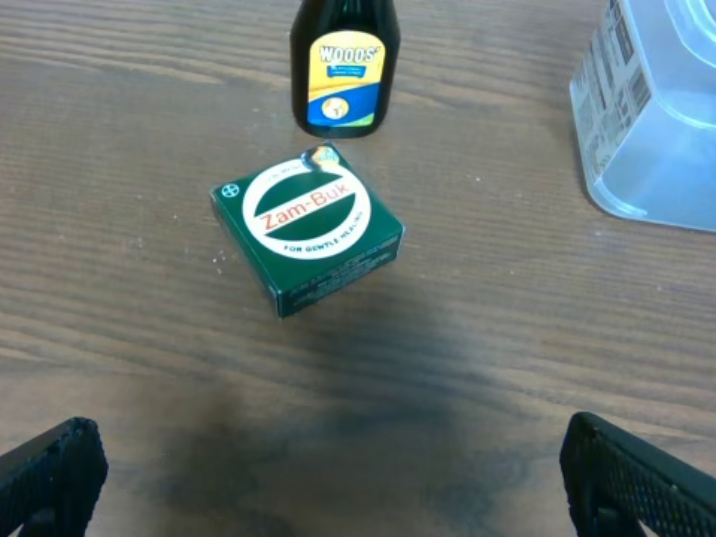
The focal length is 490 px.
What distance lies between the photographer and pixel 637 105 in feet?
0.695

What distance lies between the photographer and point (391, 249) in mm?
221

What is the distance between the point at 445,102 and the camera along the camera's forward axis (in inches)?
11.62

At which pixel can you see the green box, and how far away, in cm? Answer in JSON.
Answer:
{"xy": [306, 234], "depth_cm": 20.7}

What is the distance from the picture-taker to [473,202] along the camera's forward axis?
25.7cm

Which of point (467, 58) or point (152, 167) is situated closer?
point (152, 167)

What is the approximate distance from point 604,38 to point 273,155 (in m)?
0.178

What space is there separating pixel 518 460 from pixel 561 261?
3.92 inches

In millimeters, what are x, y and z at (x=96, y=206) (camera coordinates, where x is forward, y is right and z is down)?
(233, -132, -31)

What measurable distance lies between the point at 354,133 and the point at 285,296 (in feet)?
0.378

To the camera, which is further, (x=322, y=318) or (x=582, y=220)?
(x=582, y=220)

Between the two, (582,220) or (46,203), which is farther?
(582,220)

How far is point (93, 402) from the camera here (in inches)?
7.29

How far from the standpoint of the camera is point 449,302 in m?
0.225

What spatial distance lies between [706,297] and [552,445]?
0.656ft

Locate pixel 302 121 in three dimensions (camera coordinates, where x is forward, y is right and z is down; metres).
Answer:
(0.266, -0.031, -0.081)

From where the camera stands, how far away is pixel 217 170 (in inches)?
9.91

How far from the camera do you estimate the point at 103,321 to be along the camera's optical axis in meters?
0.203
